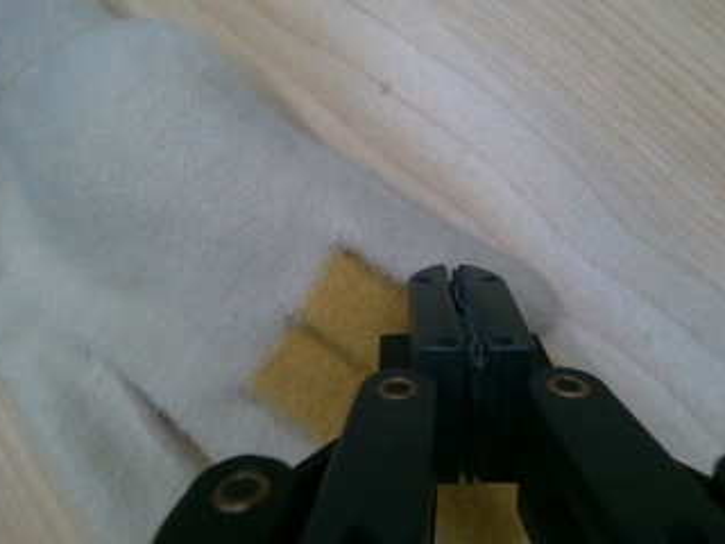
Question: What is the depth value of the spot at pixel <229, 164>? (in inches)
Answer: 4.0 inches.

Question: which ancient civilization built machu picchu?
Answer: machu picchu was built by the inca.

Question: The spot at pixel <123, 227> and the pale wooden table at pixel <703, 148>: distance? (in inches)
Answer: 5.4 inches.

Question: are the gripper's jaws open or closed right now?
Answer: the gripper is closed, with its two fingers pressed together.

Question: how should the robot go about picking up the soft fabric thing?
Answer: pinch a fold of the fabric gently and lift it slowly so it doesn't snag or slip.

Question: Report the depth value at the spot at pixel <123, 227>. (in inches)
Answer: 4.0 inches.

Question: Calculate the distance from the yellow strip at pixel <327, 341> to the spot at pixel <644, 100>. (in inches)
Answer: 4.0 inches.

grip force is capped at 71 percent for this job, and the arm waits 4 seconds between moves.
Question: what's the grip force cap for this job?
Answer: the grip force is capped at 71 percent.

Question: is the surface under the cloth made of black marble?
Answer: no, it's a pale surface with a wood grain look.

